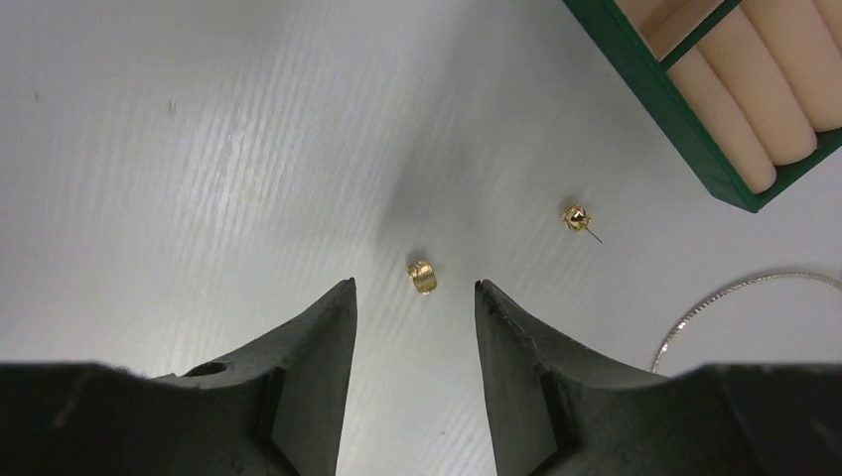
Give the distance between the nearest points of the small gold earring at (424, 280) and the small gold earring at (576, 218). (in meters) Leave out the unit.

0.06

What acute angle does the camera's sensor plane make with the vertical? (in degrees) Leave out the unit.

67

